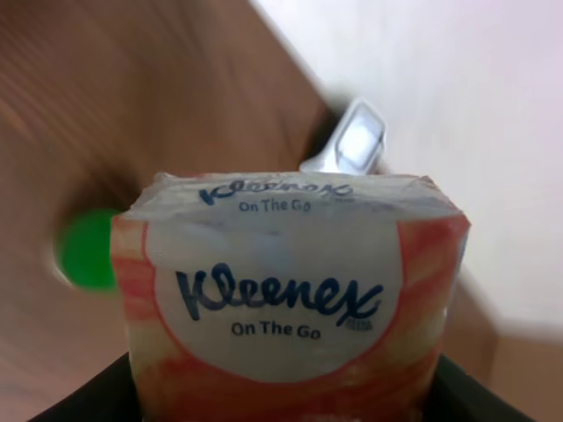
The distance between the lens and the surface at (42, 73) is 0.37 metres.
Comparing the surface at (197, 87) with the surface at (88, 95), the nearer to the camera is the surface at (88, 95).
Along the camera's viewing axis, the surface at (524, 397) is 0.88 metres out.
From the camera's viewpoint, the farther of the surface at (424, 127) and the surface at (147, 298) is the surface at (424, 127).
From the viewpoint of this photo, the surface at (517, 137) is 0.54 metres away.
